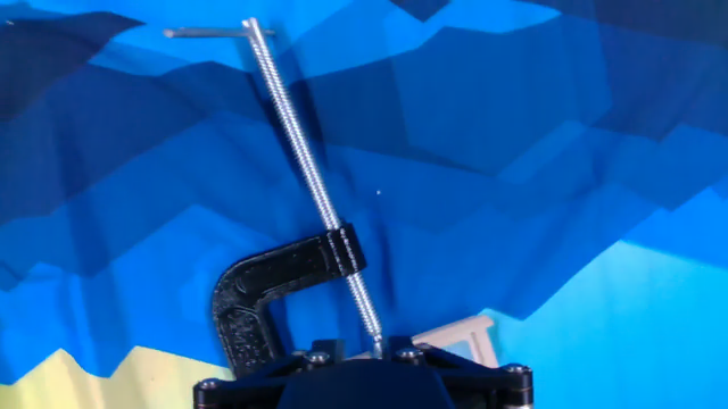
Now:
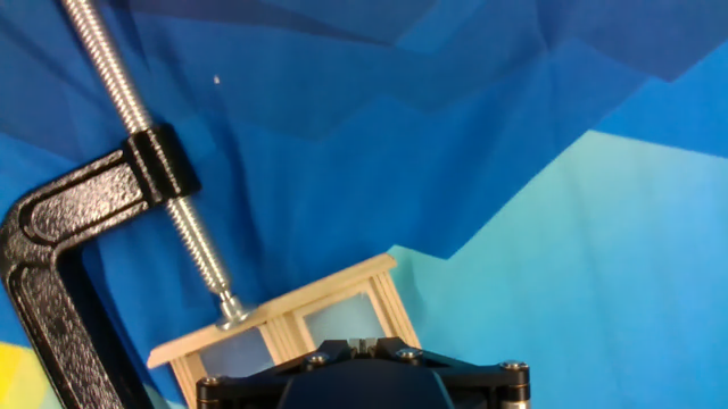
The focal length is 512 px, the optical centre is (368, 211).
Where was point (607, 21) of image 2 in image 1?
[639, 171]
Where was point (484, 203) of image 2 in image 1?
[549, 284]
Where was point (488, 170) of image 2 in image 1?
[554, 262]
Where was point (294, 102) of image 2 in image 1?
[427, 209]
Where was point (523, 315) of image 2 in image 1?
[570, 360]
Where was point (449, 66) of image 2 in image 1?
[534, 192]
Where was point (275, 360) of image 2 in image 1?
hidden
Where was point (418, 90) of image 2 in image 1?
[511, 206]
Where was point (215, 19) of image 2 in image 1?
[380, 151]
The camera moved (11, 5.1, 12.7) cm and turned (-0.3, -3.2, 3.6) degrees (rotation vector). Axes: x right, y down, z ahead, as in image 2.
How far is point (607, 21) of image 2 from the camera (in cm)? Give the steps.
Match in image 1: (639, 171)
Lens distortion: small
Corrected for the turn = (639, 171) rotated by (0.3, 3.2, -3.6) degrees = (674, 149)
Parallax in y = 149 − 21 = 128 px
Pixels from centre = 149 − 211 = -62 px
Depth = (focal length × move down − pixels from centre × move ahead) / parallax = (512 × 5.1 − (-62) × 12.7) / 128 = (2611.2 − (-787.4)) / 128 = 3398.6 / 128 = 26.6 cm
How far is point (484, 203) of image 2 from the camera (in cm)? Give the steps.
Match in image 1: (549, 284)
Lens distortion: small
Corrected for the turn = (549, 284) rotated by (0.3, 3.2, -3.6) degrees = (586, 270)
Parallax in x = 586 − 484 = 102 px
Pixels from centre = 586 − 368 = 218 px
Depth = (focal length × move right − pixels from centre × move ahead) / parallax = (512 × 11 − 218 × 12.7) / 102 = (5632 − 2768.6) / 102 = 2863.4 / 102 = 28.1 cm
